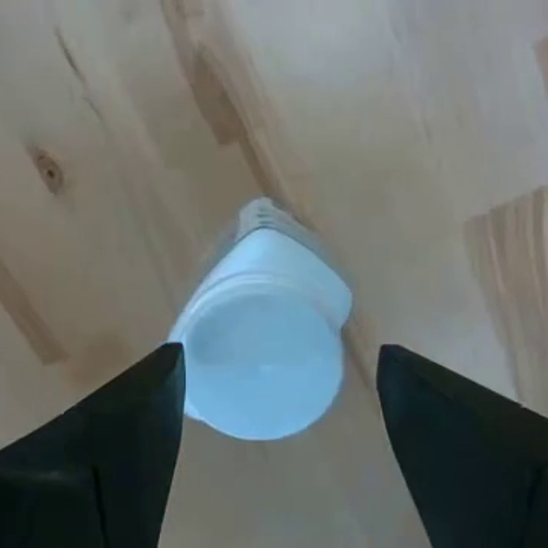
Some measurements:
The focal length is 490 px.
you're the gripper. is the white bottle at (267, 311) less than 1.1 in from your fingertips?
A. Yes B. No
A
